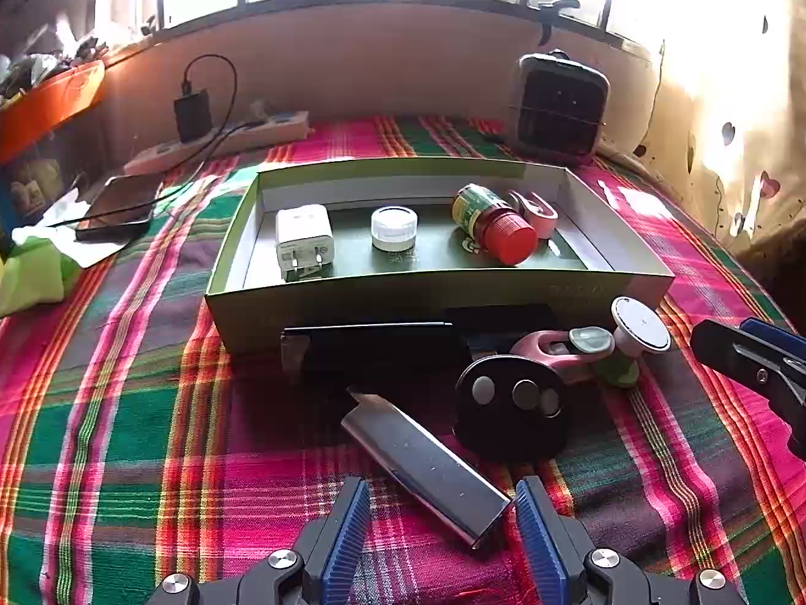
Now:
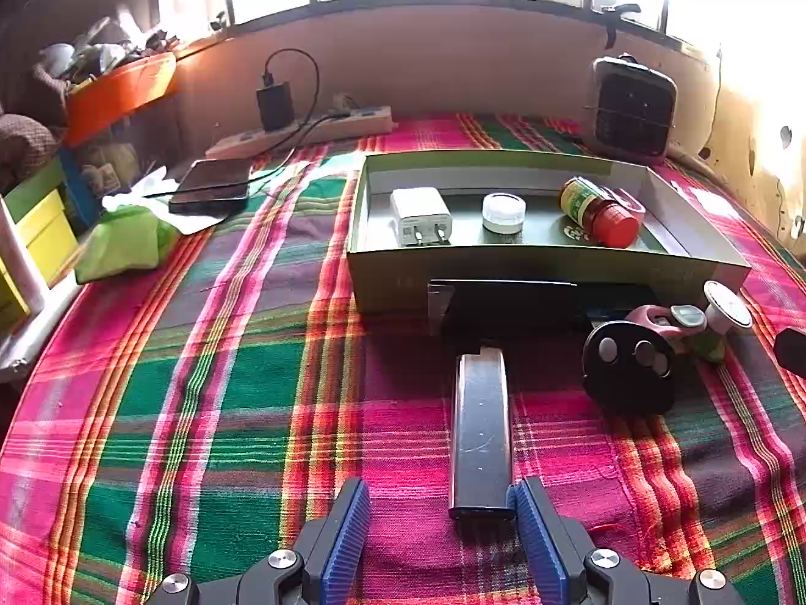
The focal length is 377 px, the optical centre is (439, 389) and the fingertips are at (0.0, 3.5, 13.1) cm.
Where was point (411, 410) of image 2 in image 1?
[271, 464]
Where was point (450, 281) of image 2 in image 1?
[304, 330]
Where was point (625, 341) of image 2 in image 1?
[507, 378]
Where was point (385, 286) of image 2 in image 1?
[249, 326]
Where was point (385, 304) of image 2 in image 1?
[256, 344]
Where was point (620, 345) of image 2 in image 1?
[499, 384]
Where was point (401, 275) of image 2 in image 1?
[264, 314]
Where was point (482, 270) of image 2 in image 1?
[349, 305]
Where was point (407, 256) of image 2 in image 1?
[268, 294]
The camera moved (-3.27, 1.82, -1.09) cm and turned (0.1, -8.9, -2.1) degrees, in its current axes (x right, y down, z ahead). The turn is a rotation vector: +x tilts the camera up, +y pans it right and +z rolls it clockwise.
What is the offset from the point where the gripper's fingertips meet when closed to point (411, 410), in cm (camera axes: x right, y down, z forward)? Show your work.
Same point in image 1: (271, 464)
Lens distortion: too large to triangulate
Estimated depth ~ 15.0 cm
Right of the camera = (x - centre x) * depth / focal length = (411 - 439) * 15.0 / 377 = -1.1 cm
Down from the camera = (y - centre y) * depth / focal length = (410 - 389) * 15.0 / 377 = 0.8 cm
Offset = (right, down, depth) - fingertips = (-1.1, 0.8, 15.0) - (0.0, 3.5, 13.1) = (-1.1, -2.7, 1.9) cm
Between the fingers? no
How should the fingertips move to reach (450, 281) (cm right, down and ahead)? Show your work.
Same point in image 1: (304, 330)
Lens distortion: too large to triangulate
Estimated depth ~ 15.2 cm
Right of the camera ~ 0.4 cm
Down from the camera ~ -4.5 cm
Offset = (right, down, depth) - fingertips = (0.4, -4.5, 15.2) - (0.0, 3.5, 13.1) = (0.4, -8.0, 2.1) cm
Between the fingers? no
